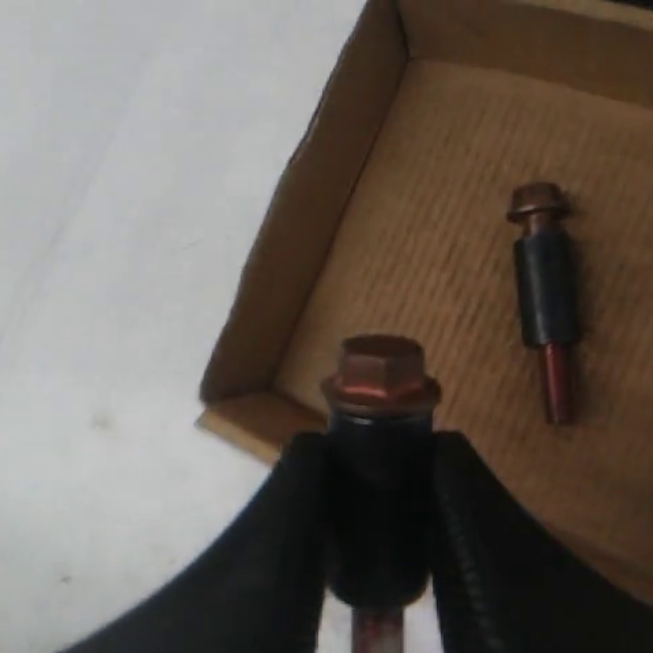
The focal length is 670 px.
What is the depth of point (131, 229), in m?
0.268
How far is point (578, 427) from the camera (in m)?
0.212
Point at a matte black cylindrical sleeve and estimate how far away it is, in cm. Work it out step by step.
Location: (543, 255)
Opposite edges: (541, 231), (552, 342)
Apparent span = sqrt((552 - 541)**2 + (342 - 231)**2) = 112 px
Real span ~ 3.5 cm
Distance = focal length * real span / apparent span = 670 * 3.5 / 112 = 20.9 cm
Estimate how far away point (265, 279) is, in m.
0.222
